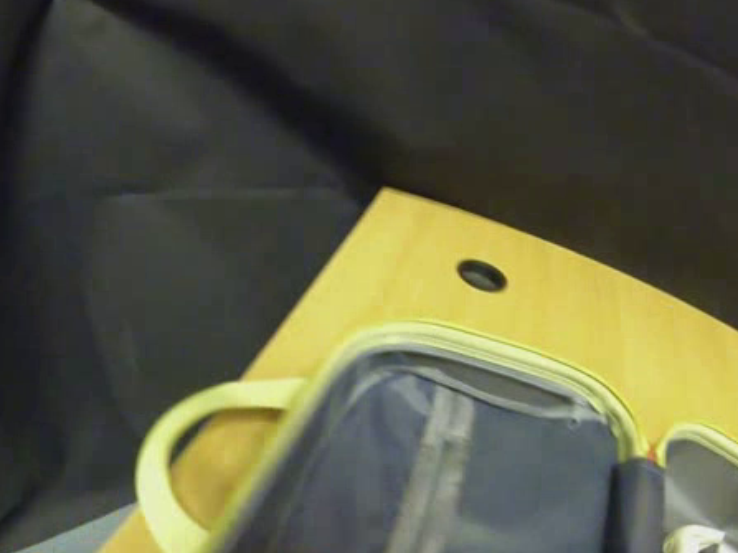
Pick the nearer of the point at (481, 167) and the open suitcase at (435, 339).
the open suitcase at (435, 339)
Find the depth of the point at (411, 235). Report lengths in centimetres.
62.4 cm
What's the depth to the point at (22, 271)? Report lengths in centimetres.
53.8 cm
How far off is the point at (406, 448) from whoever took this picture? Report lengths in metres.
0.340 m
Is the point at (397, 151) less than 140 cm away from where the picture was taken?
yes
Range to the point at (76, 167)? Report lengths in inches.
22.3 in
